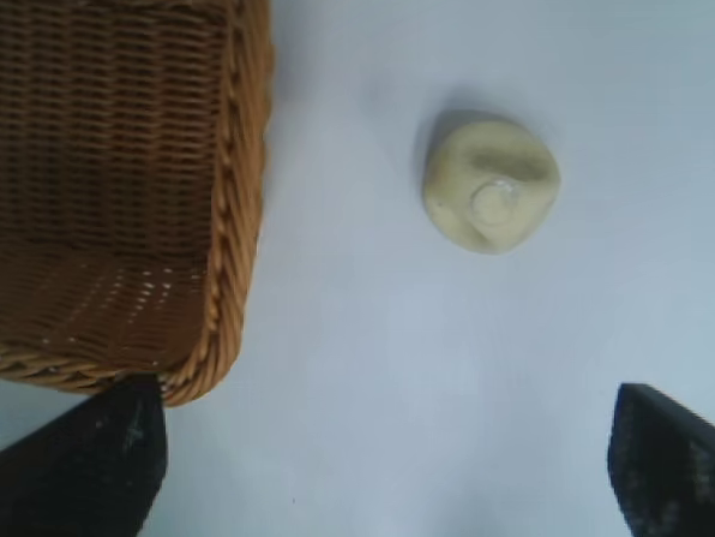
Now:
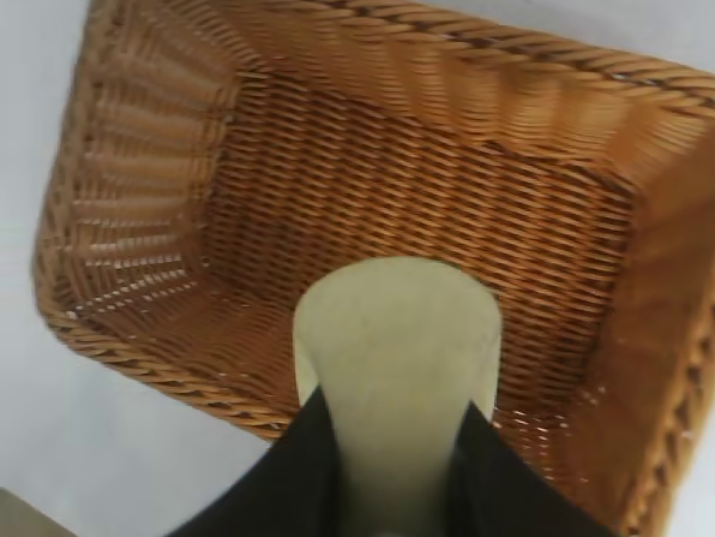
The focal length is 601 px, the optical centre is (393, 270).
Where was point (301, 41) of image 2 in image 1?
out of view
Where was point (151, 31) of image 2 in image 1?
out of view
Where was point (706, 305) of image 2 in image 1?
[222, 104]
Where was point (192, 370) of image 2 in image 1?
out of view
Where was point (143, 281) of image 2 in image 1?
out of view
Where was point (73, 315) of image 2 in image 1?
out of view
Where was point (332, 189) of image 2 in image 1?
out of view
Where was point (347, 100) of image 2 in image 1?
out of view
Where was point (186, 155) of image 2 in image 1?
out of view
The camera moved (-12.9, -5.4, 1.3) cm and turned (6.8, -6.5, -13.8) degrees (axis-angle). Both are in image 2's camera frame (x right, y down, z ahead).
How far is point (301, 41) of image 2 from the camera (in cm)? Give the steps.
Same point in image 1: out of view, so can't triangulate
Depth by eye ~ 27.9 cm
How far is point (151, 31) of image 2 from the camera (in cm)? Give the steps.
Same point in image 1: out of view, so can't triangulate
Depth by eye ~ 28.0 cm
